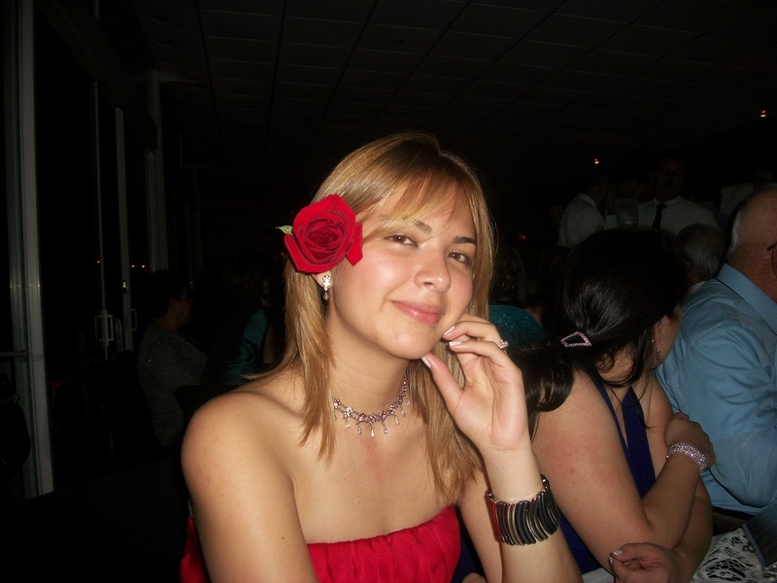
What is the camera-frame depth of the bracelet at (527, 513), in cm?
70.5
